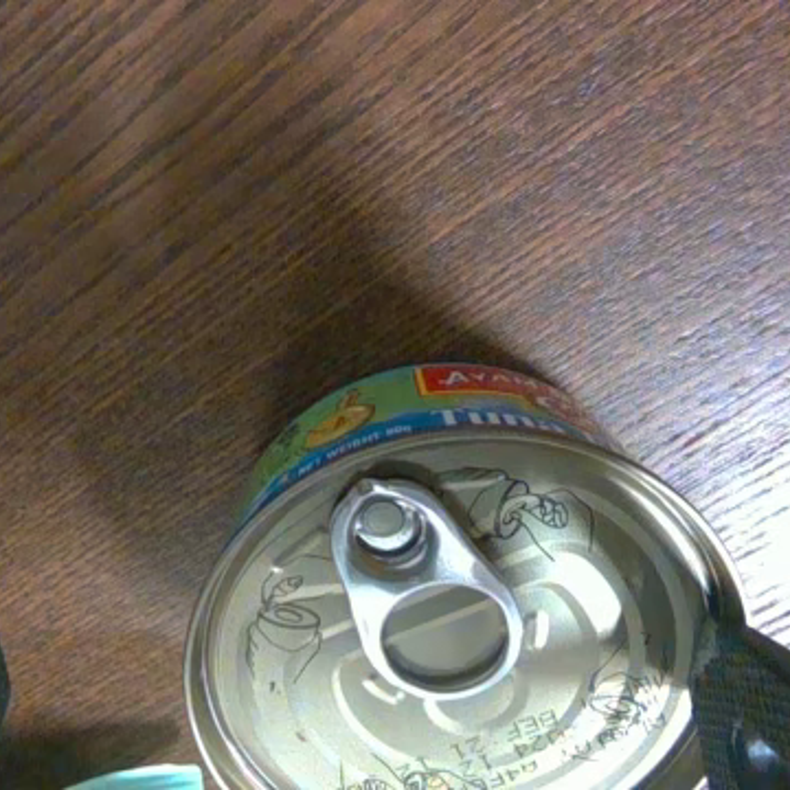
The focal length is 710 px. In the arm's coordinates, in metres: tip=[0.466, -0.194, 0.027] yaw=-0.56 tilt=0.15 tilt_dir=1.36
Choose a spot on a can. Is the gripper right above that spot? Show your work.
Can: pixel (472, 580)
Going straight down, the gripper lands at: (350, 647)
Offset right in the image ~ 0.015 m
Offset up in the image ~ 0.012 m
Image right, in the arm's axes = (cos(yaw), sin(yaw)) = (cos(-0.56), sin(-0.56)) = (0.847, -0.531)
Image up, in the arm's axes = (-sin(yaw), cos(yaw)) = (0.531, 0.847)
Move = offset right * image right + offset up * image up = 0.015 * (0.847, -0.531) + 0.012 * (0.531, 0.847) = (0.019, 0.002) m
Goal = tip + move = (0.466, -0.194) + (0.019, 0.002) = (0.485, -0.192) m
Length of the move = sqrt(0.019**2 + 0.002**2) = 0.019 m
Lined up (within 0.02 m)? 0.019 < 0.02, so yes
